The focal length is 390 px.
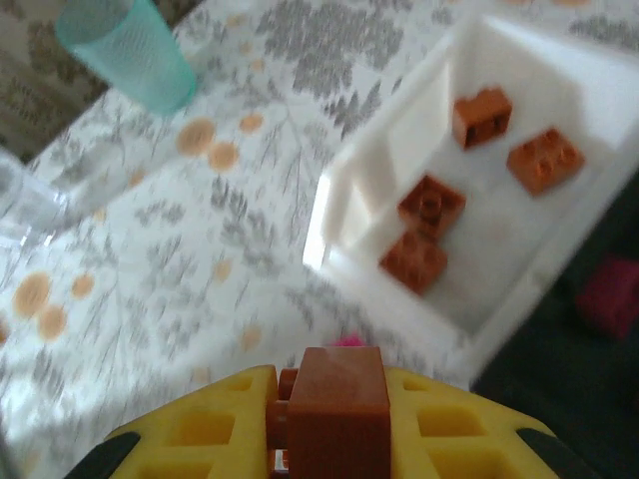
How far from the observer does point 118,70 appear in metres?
0.316

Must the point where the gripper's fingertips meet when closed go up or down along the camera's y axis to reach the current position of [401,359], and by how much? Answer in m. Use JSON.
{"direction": "down", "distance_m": 0.040}

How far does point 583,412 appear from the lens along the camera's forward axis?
206 mm

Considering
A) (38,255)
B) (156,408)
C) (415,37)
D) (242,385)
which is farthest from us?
(38,255)

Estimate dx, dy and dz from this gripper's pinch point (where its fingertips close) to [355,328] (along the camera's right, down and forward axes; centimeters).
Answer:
(2.1, 2.4, 16.5)

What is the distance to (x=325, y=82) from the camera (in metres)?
0.340

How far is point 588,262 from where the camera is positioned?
0.163 meters

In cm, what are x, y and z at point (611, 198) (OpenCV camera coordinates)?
(12.7, -1.8, 17.0)

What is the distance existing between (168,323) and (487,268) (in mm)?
233

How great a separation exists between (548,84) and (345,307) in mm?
184

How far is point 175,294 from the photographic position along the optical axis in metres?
0.305

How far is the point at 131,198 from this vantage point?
353mm

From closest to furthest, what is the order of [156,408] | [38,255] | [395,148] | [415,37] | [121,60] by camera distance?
[395,148], [156,408], [121,60], [415,37], [38,255]

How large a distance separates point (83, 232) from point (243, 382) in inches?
13.44

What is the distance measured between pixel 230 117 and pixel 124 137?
0.117 meters

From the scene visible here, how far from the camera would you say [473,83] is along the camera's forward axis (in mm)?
260

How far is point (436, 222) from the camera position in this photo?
24.6cm

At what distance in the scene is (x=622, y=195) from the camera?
16.9 cm

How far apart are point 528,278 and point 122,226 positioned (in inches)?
12.65

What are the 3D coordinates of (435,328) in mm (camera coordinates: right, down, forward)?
(59, 47, 204)

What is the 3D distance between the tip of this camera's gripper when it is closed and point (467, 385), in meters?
0.135

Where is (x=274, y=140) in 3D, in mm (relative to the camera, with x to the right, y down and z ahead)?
(-41, -84, 333)

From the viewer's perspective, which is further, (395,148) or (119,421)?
(119,421)

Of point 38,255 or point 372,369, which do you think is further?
point 38,255

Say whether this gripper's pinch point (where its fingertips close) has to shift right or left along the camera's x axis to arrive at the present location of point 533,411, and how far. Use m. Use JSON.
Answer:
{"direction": "right", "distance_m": 0.097}

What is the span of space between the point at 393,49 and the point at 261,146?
0.141m

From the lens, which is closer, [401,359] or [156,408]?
[401,359]
